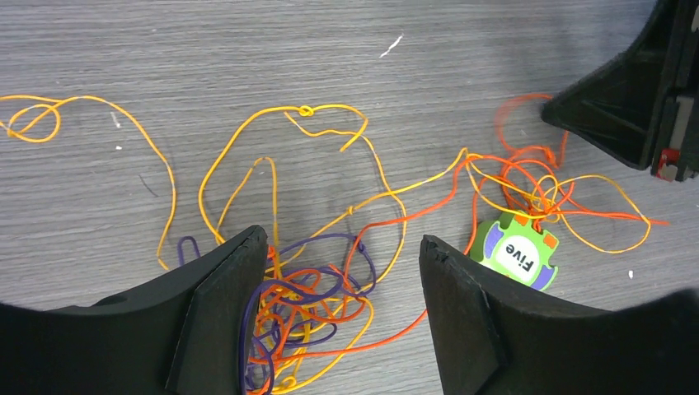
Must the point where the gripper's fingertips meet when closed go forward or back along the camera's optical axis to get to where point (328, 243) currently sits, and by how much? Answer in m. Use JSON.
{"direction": "forward", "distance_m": 0.079}

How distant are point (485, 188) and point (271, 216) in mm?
148

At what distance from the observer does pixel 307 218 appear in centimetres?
22.8

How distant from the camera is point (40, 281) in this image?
0.202m

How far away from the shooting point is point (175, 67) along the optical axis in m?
0.226

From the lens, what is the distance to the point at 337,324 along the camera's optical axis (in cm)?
22.4

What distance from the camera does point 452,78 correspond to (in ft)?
0.835

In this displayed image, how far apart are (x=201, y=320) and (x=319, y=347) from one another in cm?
15.3

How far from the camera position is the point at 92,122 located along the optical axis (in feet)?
0.707

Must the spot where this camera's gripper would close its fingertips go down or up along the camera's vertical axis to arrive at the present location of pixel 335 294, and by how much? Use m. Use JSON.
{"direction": "down", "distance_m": 0.042}

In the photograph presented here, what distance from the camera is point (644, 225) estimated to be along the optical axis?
26.5 centimetres

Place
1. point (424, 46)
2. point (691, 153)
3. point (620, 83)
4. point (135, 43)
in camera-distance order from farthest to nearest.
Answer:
point (424, 46) → point (135, 43) → point (620, 83) → point (691, 153)

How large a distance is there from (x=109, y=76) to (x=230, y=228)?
0.397 ft

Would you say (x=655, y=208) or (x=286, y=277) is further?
(x=655, y=208)

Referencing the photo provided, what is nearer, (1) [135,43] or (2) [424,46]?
(1) [135,43]

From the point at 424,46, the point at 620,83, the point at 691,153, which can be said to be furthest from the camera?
the point at 424,46

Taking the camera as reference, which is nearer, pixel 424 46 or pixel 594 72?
pixel 594 72

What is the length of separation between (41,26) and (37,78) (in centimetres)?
3.3

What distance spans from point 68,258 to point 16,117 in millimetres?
90

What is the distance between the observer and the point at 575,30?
27.5 cm

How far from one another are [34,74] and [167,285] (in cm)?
21.5

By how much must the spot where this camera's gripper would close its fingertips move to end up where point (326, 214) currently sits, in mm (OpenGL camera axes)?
(-12, 8, -81)

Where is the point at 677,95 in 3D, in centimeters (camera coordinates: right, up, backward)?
(15.3, 4.8, -16.5)

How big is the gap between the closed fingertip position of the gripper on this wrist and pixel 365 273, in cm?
8.8

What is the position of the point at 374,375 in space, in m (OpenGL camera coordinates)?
(0.016, -0.112, -0.224)

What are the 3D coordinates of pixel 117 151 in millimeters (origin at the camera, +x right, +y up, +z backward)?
(-142, 29, -216)

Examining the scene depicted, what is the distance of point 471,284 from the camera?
90 mm
